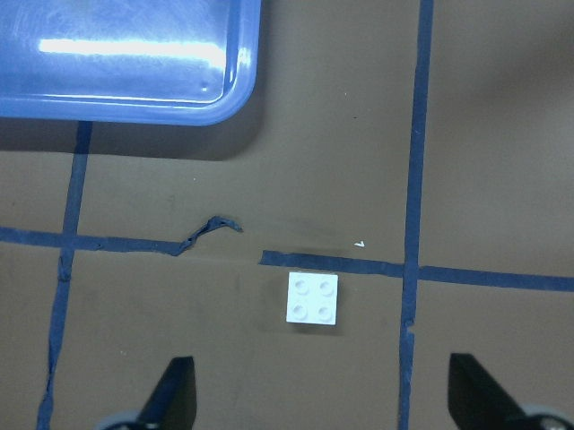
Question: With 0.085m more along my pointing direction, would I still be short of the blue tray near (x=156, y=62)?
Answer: yes

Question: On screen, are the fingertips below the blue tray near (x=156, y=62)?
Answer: yes

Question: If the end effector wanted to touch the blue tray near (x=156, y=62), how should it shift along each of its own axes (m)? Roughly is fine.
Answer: left: 0.11m, up: 0.15m, forward: 0.16m

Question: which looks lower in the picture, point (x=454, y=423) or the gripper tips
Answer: point (x=454, y=423)

